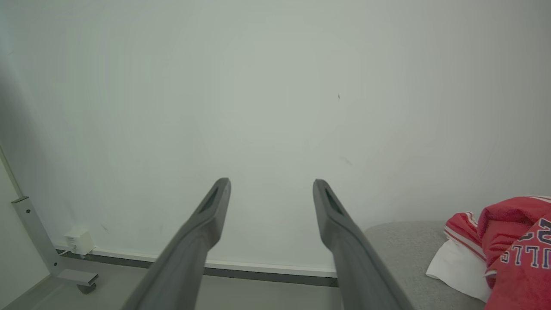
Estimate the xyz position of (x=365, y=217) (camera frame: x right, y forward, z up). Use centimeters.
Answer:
(26.4, 59.2, -12.8)

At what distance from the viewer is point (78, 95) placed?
63.3 centimetres

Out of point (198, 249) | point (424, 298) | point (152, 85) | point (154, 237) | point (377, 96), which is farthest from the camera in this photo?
point (154, 237)

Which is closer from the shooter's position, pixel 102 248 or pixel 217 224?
pixel 217 224

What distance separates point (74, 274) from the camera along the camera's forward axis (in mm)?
741

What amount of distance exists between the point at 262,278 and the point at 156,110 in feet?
2.16

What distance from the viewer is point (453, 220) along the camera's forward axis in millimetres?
335

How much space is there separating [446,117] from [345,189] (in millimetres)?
287

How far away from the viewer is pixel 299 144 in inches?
21.80

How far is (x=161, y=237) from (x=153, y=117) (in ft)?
1.45

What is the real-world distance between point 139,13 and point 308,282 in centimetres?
93.5

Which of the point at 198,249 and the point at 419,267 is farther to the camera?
the point at 419,267

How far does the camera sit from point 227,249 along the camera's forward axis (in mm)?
738

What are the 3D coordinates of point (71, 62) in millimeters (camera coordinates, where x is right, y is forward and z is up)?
(-607, 599, 334)

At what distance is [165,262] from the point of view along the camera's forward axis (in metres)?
0.06

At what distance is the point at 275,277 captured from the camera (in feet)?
2.43

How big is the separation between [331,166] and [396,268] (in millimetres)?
289

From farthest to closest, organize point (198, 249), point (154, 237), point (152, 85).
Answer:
point (154, 237)
point (152, 85)
point (198, 249)

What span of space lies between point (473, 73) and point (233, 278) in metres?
0.91

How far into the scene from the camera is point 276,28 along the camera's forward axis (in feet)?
1.54

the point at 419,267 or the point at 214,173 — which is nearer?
the point at 419,267

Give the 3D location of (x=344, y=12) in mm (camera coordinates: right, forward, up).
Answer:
(153, 434, 343)

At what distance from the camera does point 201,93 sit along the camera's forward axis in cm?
55.6
